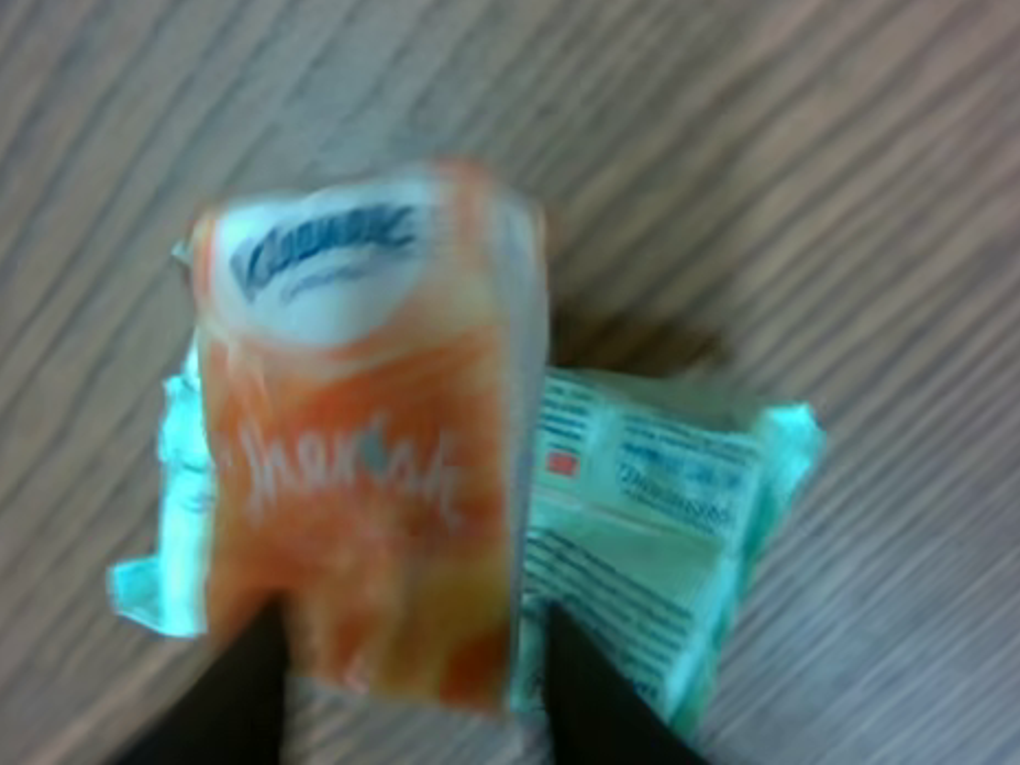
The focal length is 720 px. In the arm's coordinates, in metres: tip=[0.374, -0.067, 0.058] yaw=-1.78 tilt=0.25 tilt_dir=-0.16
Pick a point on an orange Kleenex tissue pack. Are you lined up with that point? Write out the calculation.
Orange Kleenex tissue pack: at (368, 280)
Spot straight below the gripper: (431, 627)
Gap right in the picture ≈ -0.009 m
Gap up in the picture ≈ 0.045 m
Picture right, in the arm's axes = (cos(yaw), sin(yaw)) = (cos(-1.78), sin(-1.78)) = (-0.208, -0.978)
Picture up, in the arm's axes = (-sin(yaw), cos(yaw)) = (0.978, -0.208)
Move = gap right × picture right + gap up × picture up = -0.009 × (-0.208, -0.978) + 0.045 × (0.978, -0.208) = (0.046, -0.001) m
New position = tip + move = (0.374, -0.067) + (0.046, -0.001) = (0.420, -0.068) m
Distance to move = √(0.046² + (-0.001)²) = 0.046 m
Lined up (within 0.02 m)? 0.046 ≥ 0.02, so no
